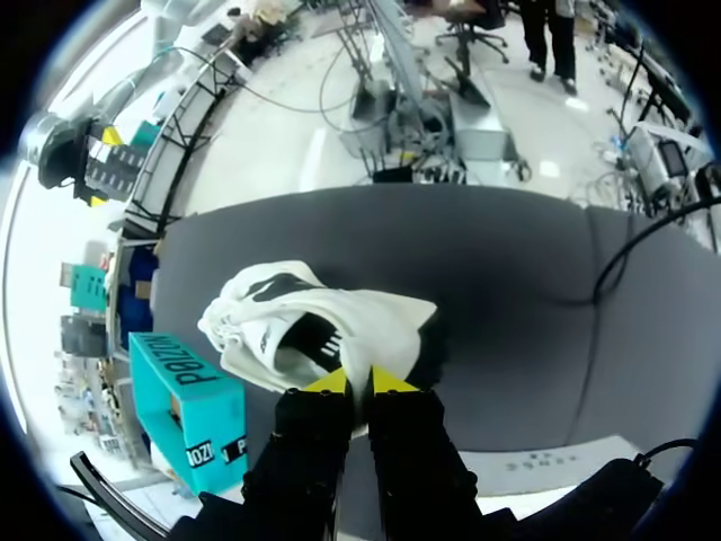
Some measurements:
Of the two, the point at x=331, y=248 and the point at x=204, y=205, the one nearest the camera is the point at x=331, y=248.
A straight line from the point at x=487, y=209 to the point at x=331, y=248 would be 25.1 centimeters long.
In camera coordinates, the point at x=487, y=209 has a depth of 30.4 centimeters.
Taking depth into account, the point at x=350, y=82 and the point at x=308, y=88 are 48.6 centimeters apart.
The point at x=478, y=337 is at a depth of 28.3 centimeters.
distance from the point at x=478, y=337 to the point at x=204, y=205 is roughly 250.8 centimeters
Along the camera's viewing axis, the point at x=350, y=209 is 38.4 centimeters out.
The range from the camera to the point at x=308, y=88 is 171.0 centimeters.
